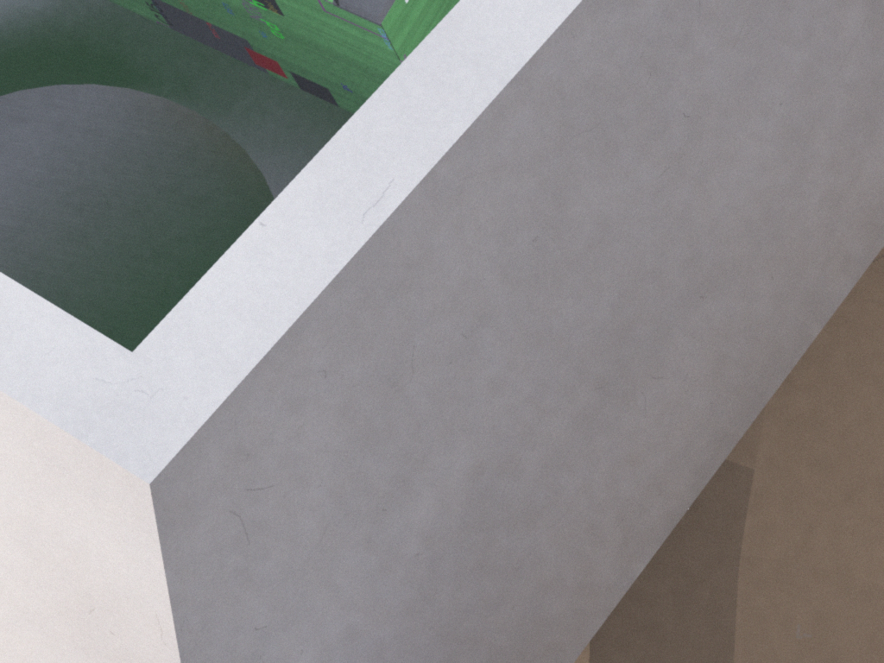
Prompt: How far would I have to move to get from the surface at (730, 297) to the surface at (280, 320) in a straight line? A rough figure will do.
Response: 19 cm or so.

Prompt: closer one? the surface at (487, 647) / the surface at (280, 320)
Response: The surface at (280, 320), by the look of it.

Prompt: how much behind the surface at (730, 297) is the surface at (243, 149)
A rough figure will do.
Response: The surface at (243, 149) sits 11 cm further back.

